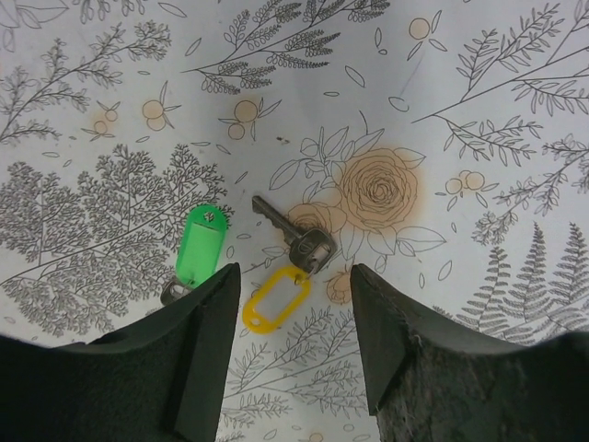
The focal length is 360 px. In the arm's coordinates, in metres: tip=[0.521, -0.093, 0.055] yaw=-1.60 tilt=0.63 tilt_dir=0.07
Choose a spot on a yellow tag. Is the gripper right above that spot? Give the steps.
Yellow tag: at (254, 321)
Going straight down, the gripper lands at: (302, 239)
Gap right in the image ≈ -0.029 m
Gap up in the image ≈ -0.051 m
Image right, in the arm's axes = (cos(yaw), sin(yaw)) = (cos(-1.60), sin(-1.60)) = (-0.029, -1.000)
Image up, in the arm's axes = (-sin(yaw), cos(yaw)) = (1.000, -0.029)
Move = gap right · image right + gap up · image up = -0.029 · (-0.029, -1.000) + (-0.051) · (1.000, -0.029) = (-0.050, 0.030) m
Goal = tip + move = (0.521, -0.093) + (-0.050, 0.030) = (0.471, -0.063) m
Distance to move = √((-0.050)² + 0.030²) = 0.058 m
Lined up (within 0.02 m)? 0.058 ≥ 0.02, so no
